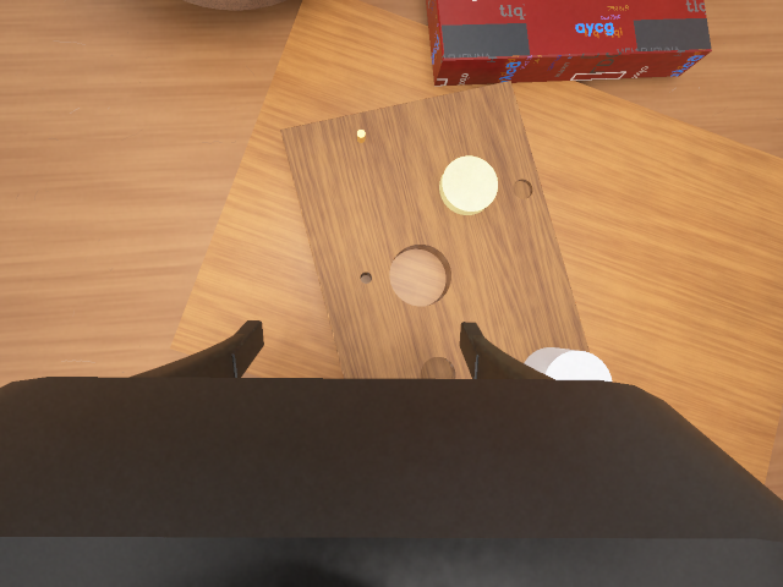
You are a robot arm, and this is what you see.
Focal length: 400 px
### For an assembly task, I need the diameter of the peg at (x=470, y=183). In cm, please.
3 centimetres

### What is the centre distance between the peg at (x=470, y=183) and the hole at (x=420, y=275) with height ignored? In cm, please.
6 centimetres

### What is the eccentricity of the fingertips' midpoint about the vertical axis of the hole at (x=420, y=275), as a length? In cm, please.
5 centimetres

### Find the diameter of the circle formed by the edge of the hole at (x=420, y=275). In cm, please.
3 centimetres

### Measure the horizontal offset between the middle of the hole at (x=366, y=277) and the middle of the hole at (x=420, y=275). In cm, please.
3 centimetres

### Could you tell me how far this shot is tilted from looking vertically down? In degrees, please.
6°

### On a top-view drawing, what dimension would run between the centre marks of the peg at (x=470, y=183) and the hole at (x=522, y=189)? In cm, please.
3 centimetres

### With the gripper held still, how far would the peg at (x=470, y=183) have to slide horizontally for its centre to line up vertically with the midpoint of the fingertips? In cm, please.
10 centimetres

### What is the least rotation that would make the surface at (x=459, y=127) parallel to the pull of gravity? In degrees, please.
90°

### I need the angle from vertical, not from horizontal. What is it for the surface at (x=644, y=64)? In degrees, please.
0°

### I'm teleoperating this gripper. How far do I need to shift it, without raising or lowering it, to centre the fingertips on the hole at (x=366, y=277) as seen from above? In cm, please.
3 centimetres

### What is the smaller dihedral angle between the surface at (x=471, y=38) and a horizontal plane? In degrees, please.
0°

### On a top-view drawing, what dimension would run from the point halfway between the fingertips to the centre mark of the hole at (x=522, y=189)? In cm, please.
12 centimetres

